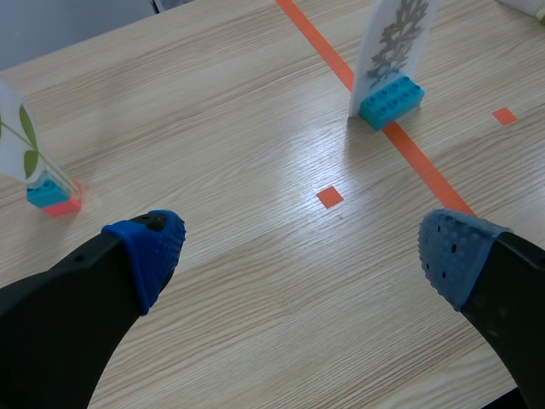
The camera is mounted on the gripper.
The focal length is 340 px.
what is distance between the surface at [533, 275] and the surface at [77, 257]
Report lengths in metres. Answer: Close to 0.105 metres.
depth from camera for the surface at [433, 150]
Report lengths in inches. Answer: I'd say 13.7 inches.
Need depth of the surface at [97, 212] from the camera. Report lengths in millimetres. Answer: I'd estimate 352 millimetres.
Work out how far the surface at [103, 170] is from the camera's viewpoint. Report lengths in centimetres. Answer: Roughly 37.4 centimetres.
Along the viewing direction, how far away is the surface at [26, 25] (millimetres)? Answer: Close to 657 millimetres.
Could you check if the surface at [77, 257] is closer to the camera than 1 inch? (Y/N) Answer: N
